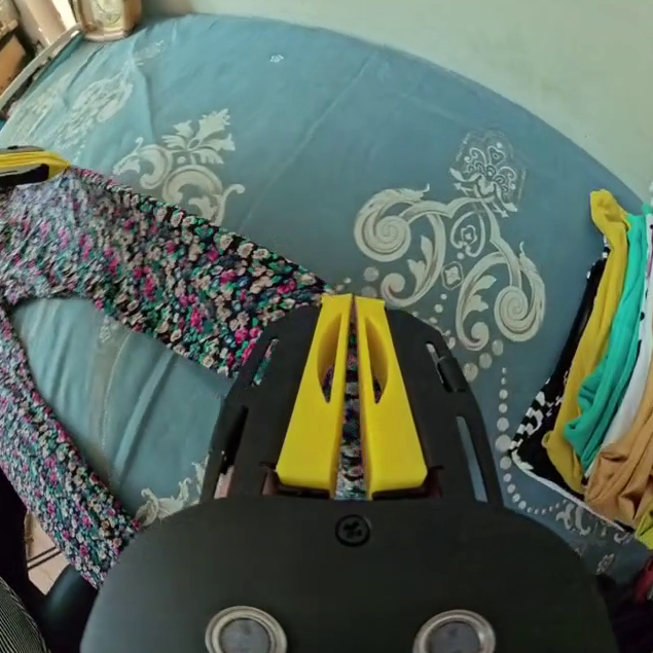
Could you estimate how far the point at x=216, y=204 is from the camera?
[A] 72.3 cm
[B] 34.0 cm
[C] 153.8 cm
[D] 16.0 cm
[B] 34.0 cm
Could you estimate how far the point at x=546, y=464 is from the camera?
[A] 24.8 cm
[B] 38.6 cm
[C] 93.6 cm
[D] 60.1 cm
[A] 24.8 cm
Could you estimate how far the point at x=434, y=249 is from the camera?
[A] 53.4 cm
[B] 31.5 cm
[B] 31.5 cm
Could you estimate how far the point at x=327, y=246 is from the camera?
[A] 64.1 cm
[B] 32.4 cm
[B] 32.4 cm
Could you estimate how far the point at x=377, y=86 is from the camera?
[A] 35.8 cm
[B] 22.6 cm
[A] 35.8 cm
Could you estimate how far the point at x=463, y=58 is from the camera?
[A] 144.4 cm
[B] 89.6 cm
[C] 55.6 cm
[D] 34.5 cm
[D] 34.5 cm
